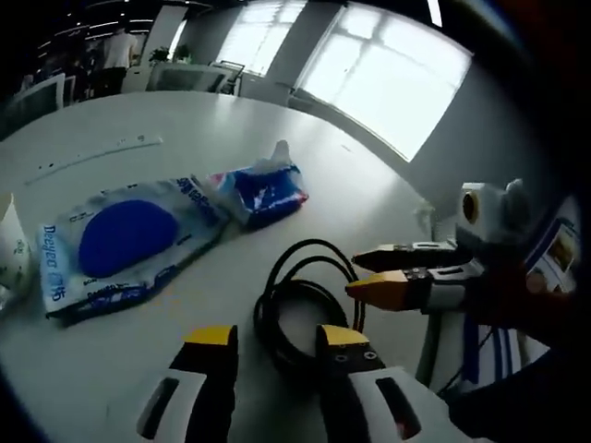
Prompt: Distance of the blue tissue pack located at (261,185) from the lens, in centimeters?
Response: ~25 cm

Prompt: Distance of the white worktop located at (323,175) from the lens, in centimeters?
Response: ~44 cm

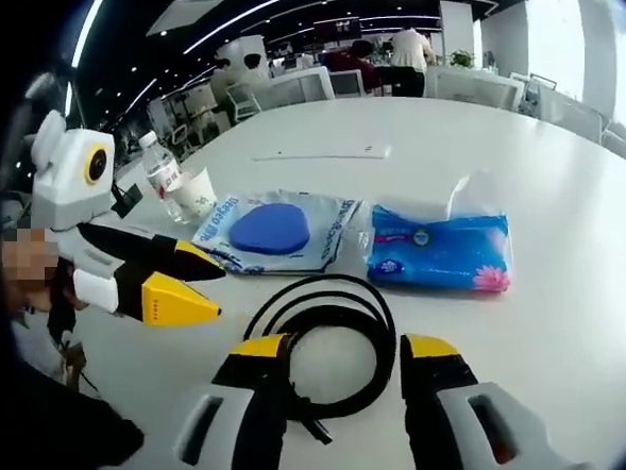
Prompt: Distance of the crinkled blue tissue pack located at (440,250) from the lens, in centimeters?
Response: ~18 cm

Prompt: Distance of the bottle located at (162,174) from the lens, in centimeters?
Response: ~30 cm

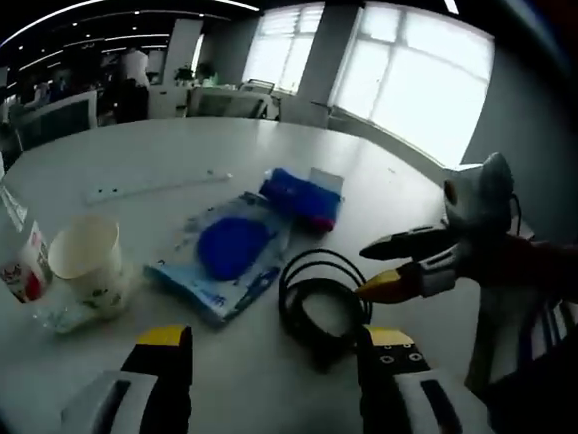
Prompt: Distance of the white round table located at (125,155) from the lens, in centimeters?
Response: ~41 cm

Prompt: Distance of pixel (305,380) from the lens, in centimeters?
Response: ~16 cm

